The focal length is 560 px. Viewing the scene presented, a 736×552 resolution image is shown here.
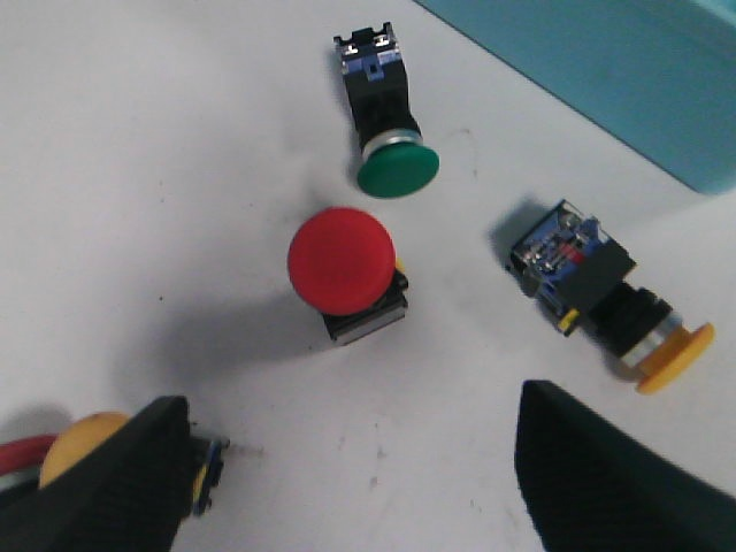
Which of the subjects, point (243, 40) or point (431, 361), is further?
point (243, 40)

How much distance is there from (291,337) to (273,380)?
2.1 centimetres

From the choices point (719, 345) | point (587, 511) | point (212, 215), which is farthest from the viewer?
point (212, 215)

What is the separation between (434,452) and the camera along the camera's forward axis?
0.805 ft

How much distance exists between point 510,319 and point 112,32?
26.6 centimetres

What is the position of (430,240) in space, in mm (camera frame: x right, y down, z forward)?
(30, -5, 269)

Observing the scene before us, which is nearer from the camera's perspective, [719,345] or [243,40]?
[719,345]

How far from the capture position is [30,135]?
0.307 metres

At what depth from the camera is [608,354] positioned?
24.7cm

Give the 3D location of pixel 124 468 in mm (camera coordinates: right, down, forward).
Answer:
(-34, 30, 79)

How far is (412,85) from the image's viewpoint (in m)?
0.286

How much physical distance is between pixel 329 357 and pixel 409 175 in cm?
9.1

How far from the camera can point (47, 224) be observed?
0.292 m

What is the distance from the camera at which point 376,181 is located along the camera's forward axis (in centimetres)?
25.9

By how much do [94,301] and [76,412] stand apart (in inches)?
2.03

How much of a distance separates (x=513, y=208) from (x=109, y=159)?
209 mm

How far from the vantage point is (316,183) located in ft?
0.928

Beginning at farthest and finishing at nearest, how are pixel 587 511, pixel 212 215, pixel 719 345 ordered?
1. pixel 212 215
2. pixel 719 345
3. pixel 587 511

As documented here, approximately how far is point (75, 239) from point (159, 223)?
0.044m

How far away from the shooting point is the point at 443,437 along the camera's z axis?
24.7 cm

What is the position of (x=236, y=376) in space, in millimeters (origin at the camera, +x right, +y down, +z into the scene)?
(-61, 58, 261)

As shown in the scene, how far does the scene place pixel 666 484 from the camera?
72 mm
